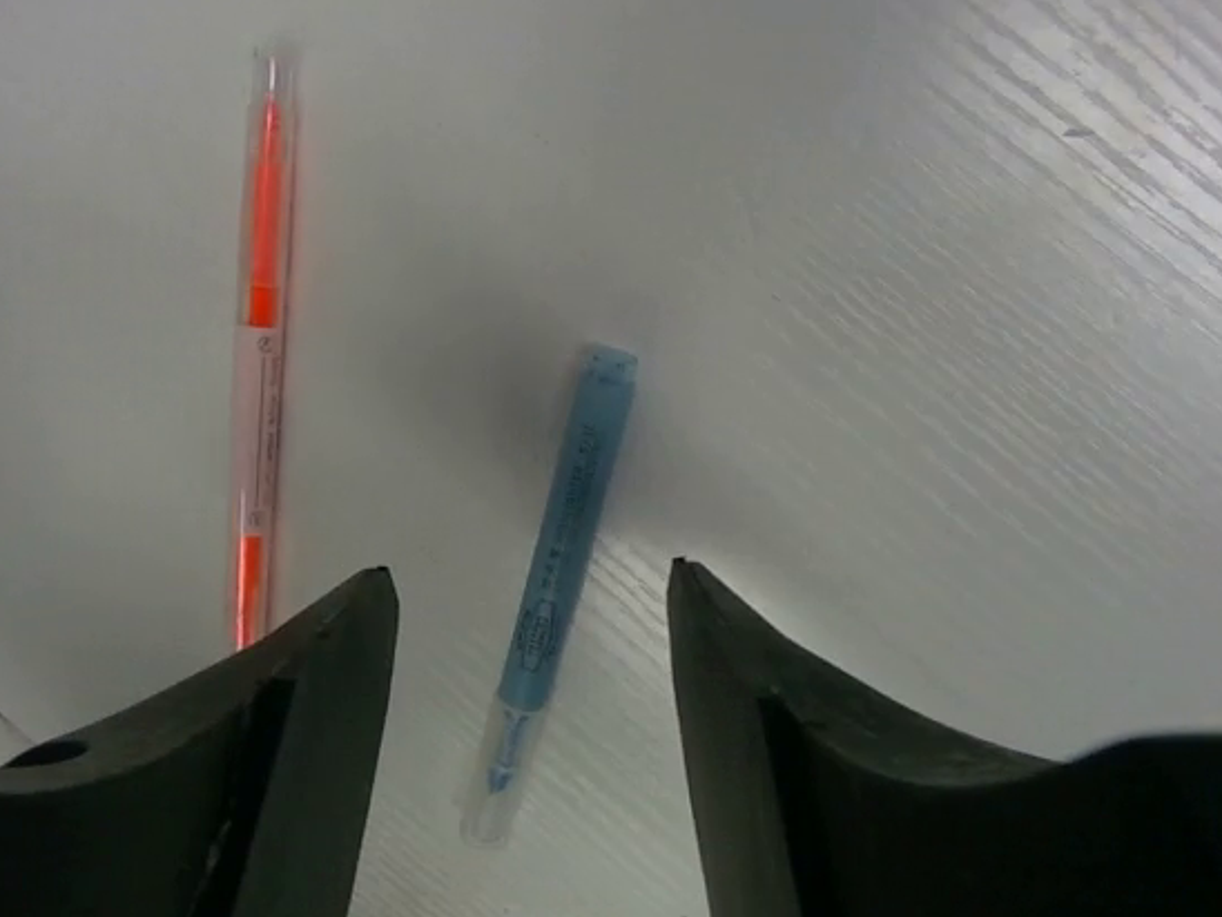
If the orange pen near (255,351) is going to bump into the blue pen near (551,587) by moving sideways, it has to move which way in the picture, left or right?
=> Right.
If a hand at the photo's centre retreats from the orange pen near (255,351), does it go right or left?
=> Right.
